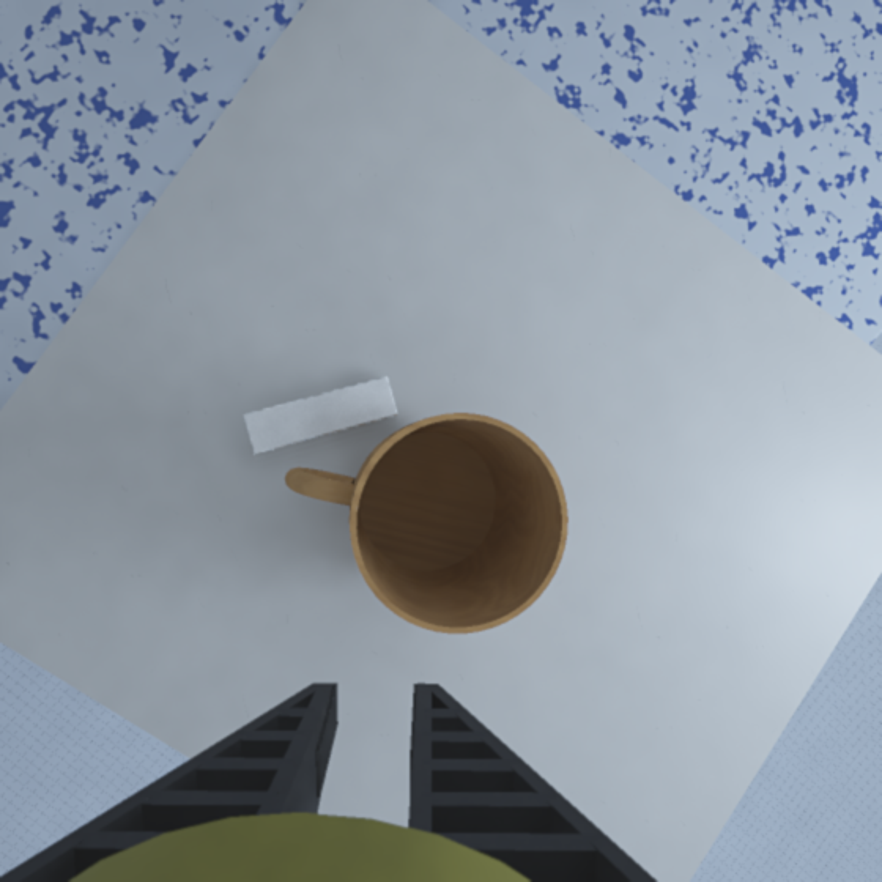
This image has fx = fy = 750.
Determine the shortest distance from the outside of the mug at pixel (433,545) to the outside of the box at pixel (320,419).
1.0 cm
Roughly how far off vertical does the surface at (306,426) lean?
90 deg
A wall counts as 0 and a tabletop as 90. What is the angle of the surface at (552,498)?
1 deg
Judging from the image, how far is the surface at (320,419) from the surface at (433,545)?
9.6 cm
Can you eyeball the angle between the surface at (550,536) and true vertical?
0 deg
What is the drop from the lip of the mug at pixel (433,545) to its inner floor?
11.6 cm
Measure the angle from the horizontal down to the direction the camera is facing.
82 deg
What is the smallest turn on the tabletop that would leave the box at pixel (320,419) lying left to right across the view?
16 deg
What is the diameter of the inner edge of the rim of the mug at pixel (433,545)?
8.7 cm
